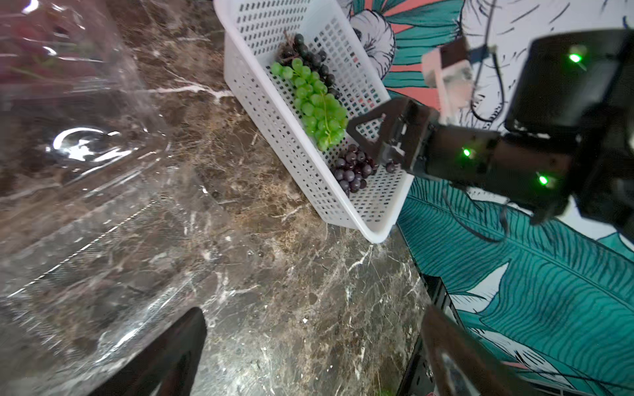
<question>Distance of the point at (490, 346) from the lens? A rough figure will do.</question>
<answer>It's about 58 cm away.</answer>
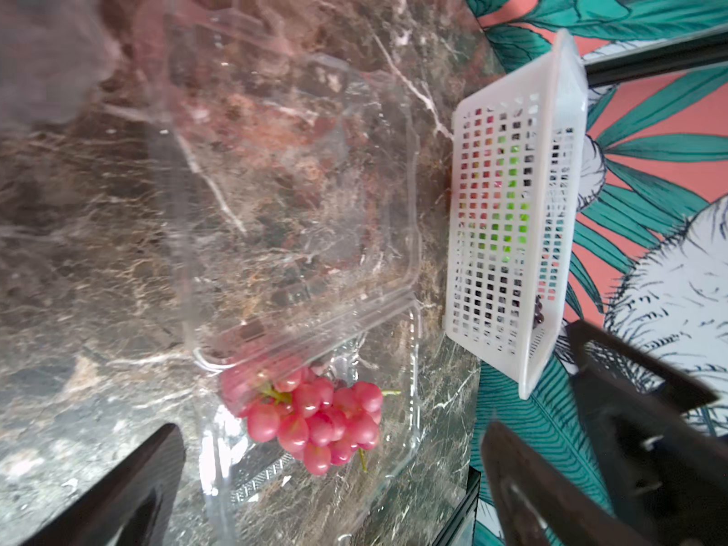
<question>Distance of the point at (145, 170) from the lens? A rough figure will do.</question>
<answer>It's about 13 cm away.</answer>
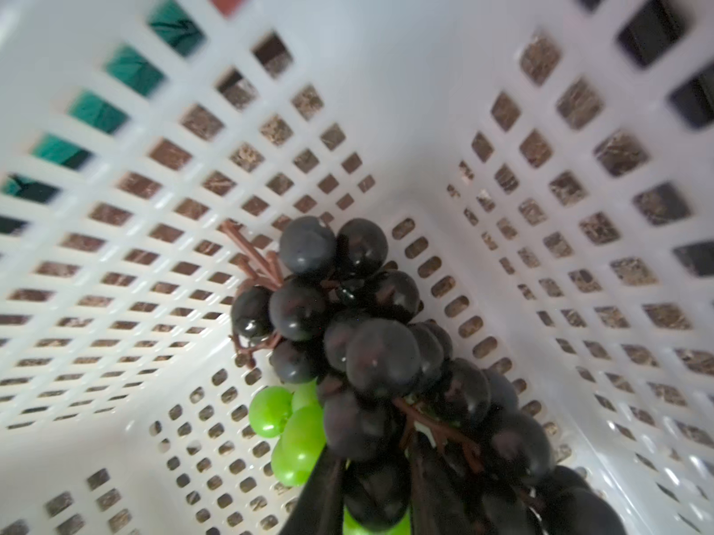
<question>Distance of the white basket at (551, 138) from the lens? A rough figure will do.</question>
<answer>It's about 6 cm away.</answer>
